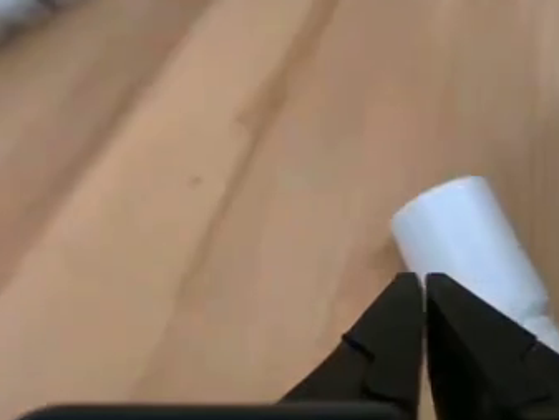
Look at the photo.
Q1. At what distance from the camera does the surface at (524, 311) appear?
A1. 17.6 cm.

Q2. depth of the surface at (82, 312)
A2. 17.9 cm.

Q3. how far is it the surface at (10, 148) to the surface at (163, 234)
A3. 5.9 cm.

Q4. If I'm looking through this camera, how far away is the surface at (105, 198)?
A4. 19.7 cm.

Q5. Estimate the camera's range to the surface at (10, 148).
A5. 19.9 cm.

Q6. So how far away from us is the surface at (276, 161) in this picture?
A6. 21.7 cm.

